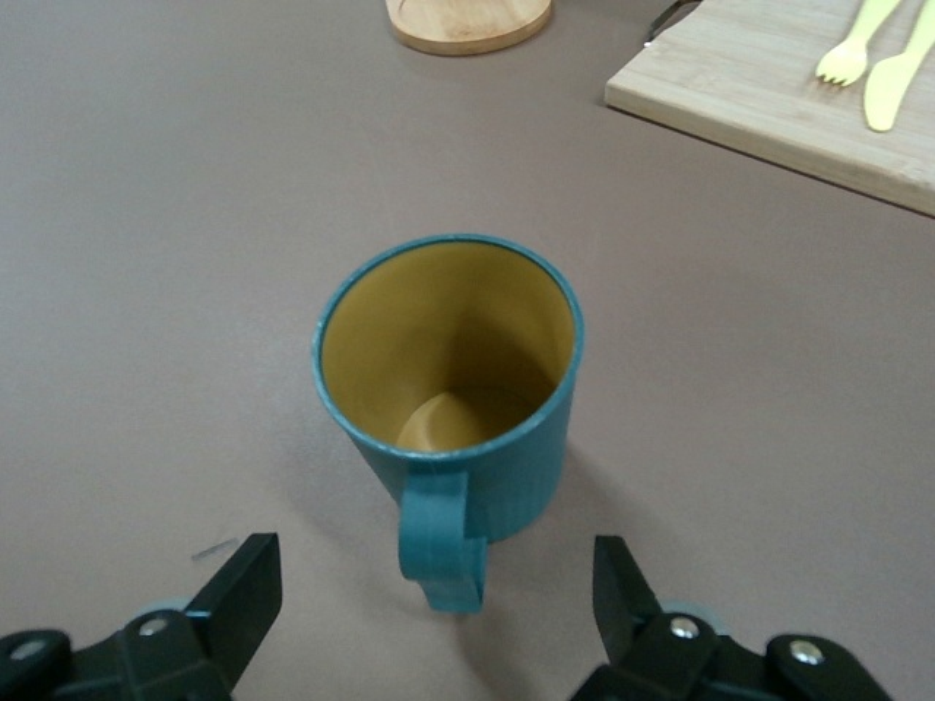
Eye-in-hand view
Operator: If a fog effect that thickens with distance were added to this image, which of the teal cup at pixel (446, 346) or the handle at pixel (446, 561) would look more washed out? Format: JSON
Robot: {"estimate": "the teal cup"}
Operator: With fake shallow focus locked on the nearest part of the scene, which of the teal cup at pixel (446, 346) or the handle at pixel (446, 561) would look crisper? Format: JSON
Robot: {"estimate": "the handle"}
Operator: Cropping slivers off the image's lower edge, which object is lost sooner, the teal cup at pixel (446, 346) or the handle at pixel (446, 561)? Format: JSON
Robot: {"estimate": "the handle"}
